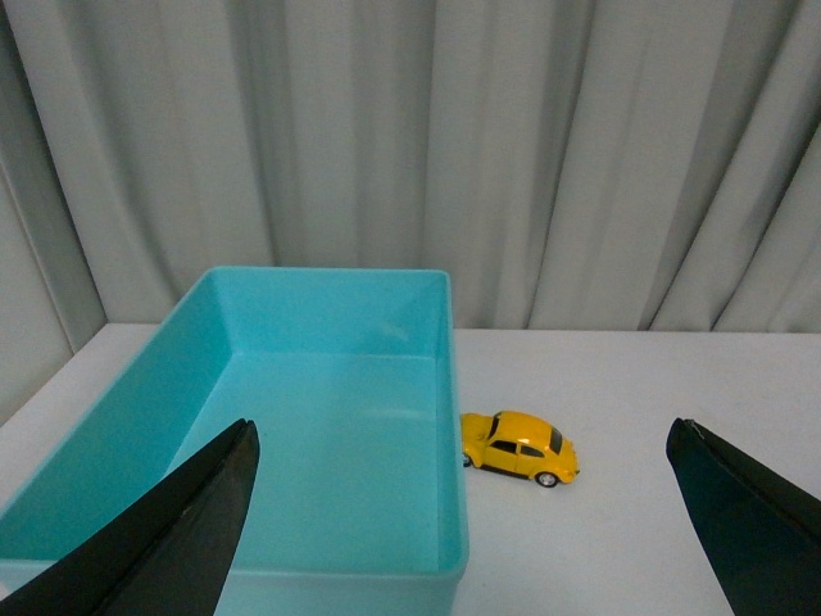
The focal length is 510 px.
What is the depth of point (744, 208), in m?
0.512
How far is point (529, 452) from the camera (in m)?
0.397
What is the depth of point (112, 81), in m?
0.460
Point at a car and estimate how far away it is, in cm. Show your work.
Pixel: (518, 448)
Endpoints: (512, 473), (527, 415)
Size in pixels = √((527 - 512)² + (473 - 415)²) = 60 px
Actual size ≈ 4.8 cm
Distance from the camera = focal length · actual size / size in pixels = 510 · 4.8 / 60 = 40.8 cm
